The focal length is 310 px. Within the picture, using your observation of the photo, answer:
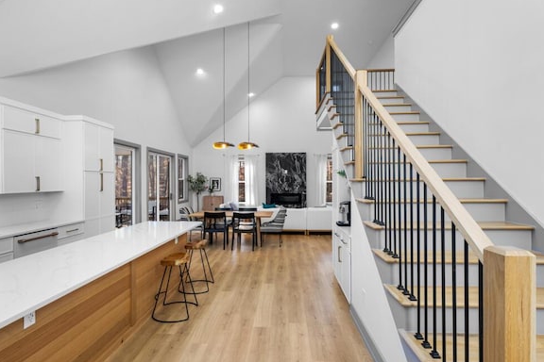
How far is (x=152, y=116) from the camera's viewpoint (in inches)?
283

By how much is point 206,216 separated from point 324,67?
12.4 feet

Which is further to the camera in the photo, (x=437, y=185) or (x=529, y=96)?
(x=529, y=96)

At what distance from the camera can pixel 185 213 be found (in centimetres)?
726

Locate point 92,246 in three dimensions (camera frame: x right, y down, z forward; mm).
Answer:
(-1572, 575, 2685)

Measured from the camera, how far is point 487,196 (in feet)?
8.92

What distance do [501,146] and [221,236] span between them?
6.63 meters

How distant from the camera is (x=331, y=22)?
25.3ft

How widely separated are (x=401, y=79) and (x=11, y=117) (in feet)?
16.2

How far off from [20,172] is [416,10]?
519 cm

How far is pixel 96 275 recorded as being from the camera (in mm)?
1912

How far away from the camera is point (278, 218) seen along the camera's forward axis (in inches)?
272

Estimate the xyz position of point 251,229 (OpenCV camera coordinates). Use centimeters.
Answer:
(-47, 113, 714)

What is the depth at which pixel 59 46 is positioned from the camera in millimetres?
3714

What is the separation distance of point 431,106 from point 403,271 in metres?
2.45

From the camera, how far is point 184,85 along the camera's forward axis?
7.81m

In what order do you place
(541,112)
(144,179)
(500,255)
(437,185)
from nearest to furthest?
1. (500,255)
2. (437,185)
3. (541,112)
4. (144,179)

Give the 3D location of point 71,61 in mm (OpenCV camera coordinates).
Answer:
(-2580, -1532, 3996)

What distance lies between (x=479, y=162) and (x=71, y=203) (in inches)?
193

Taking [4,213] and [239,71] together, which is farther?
[239,71]

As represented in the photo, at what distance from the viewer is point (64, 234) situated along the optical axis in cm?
393

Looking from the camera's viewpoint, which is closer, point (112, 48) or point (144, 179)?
point (112, 48)

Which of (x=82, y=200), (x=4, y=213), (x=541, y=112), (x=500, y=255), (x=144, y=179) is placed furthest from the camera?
(x=144, y=179)
